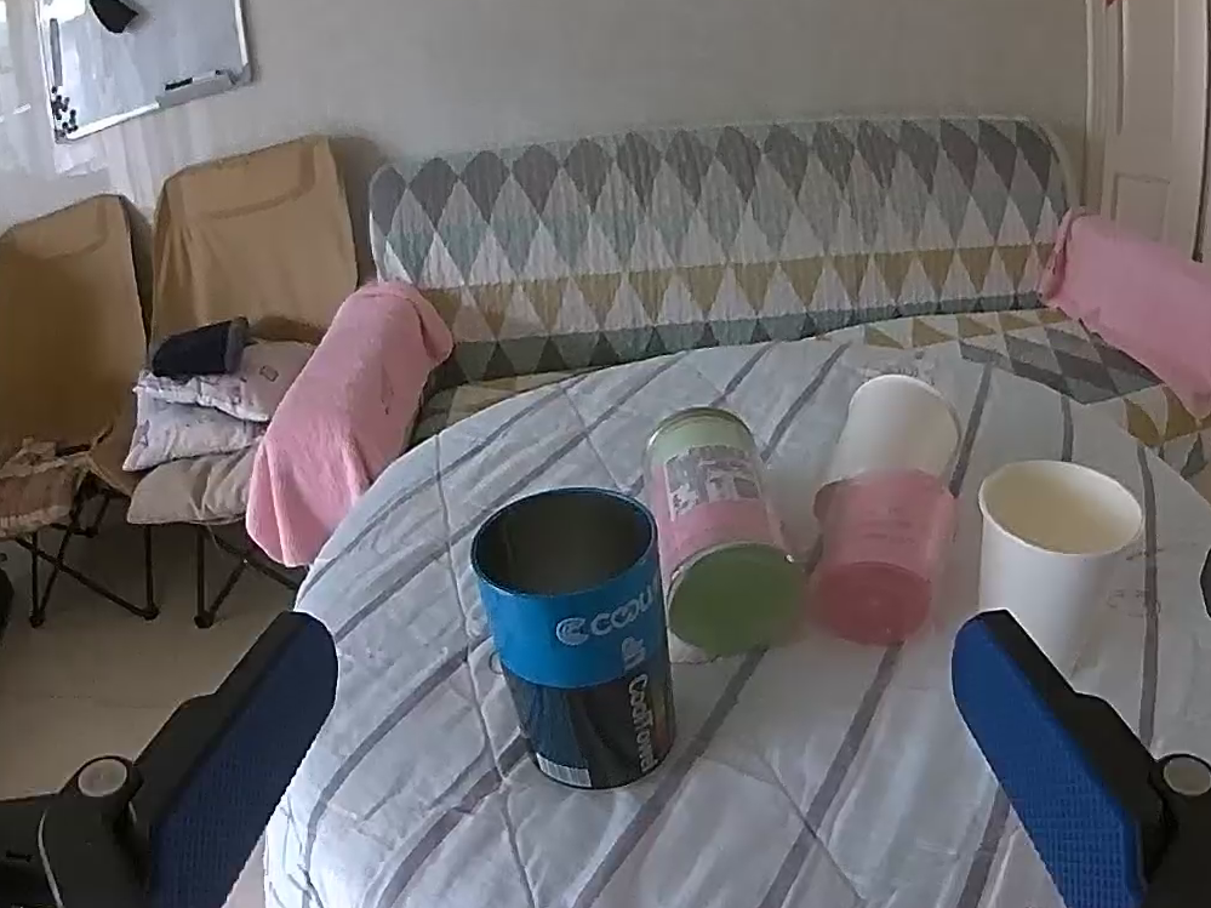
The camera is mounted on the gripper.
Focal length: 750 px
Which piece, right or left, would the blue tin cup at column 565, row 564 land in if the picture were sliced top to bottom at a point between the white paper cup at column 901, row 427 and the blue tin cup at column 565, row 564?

left

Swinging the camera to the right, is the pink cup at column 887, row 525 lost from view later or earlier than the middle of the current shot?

later

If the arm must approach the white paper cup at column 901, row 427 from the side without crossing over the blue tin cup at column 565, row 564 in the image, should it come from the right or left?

right

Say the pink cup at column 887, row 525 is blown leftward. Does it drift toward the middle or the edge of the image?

the middle

